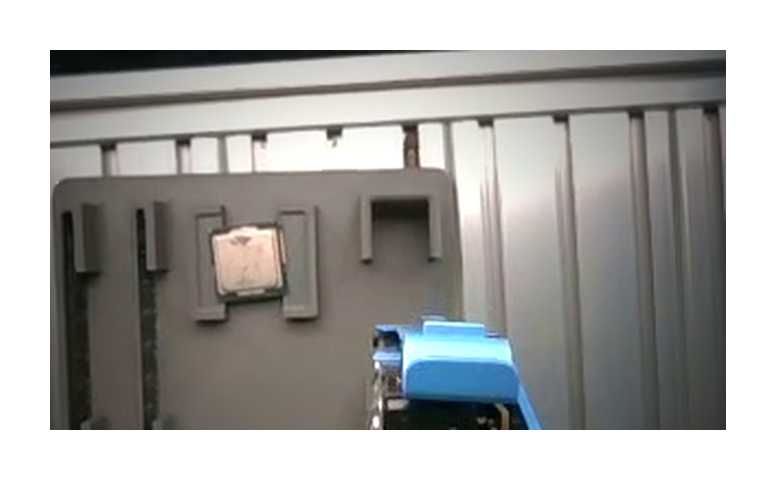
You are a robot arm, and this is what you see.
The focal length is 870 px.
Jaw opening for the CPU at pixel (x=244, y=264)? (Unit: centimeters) 3.4 cm
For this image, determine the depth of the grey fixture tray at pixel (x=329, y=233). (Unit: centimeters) 45.0 cm
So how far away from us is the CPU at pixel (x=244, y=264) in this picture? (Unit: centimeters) 43.8 cm
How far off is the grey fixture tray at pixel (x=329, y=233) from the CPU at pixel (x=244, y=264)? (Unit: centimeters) 4.7 cm
